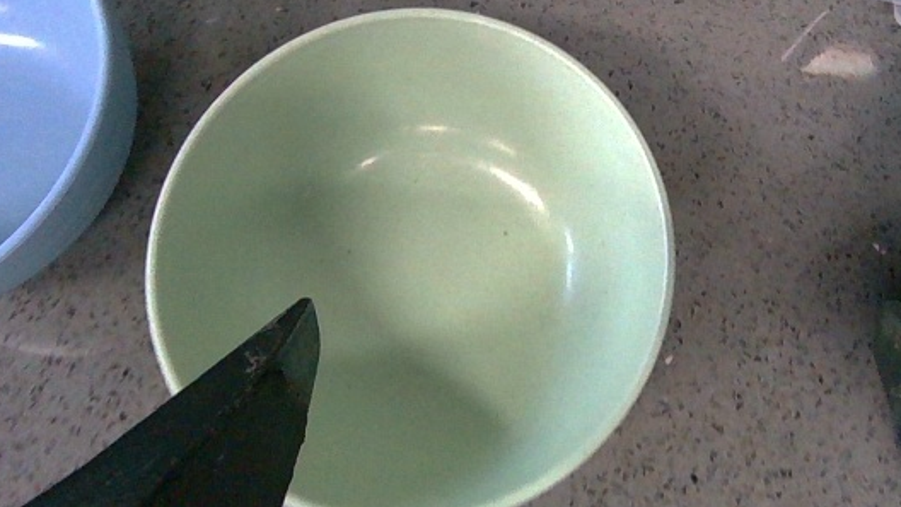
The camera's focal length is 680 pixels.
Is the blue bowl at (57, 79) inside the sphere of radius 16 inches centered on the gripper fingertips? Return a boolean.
True
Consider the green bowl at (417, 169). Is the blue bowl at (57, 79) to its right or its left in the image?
left
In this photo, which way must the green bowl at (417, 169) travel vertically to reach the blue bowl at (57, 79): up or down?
up
